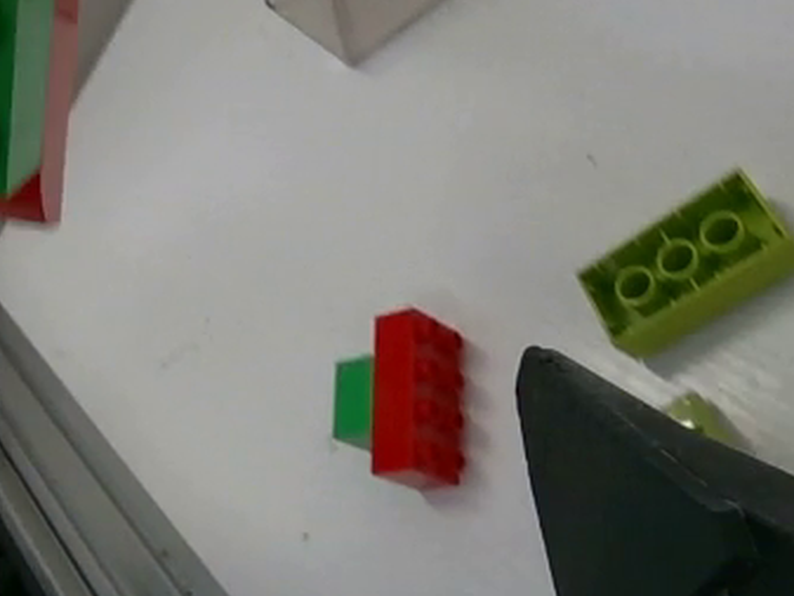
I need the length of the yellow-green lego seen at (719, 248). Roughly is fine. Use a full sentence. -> The longest measurement of the yellow-green lego seen at (719, 248) is around 6 centimeters.
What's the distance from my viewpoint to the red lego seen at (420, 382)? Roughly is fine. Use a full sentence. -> The red lego seen at (420, 382) is at a depth of 35 centimeters.
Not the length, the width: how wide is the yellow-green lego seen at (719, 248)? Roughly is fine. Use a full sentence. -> From the image, the width of the yellow-green lego seen at (719, 248) is estimated at 4 centimeters.
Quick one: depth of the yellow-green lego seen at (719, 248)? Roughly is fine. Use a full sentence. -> The camera sees the yellow-green lego seen at (719, 248) at a depth of 29 centimeters.
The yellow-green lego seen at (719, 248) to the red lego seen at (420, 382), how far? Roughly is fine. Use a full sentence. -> As the crow flies, the yellow-green lego seen at (719, 248) to the red lego seen at (420, 382) is 11 centimeters.
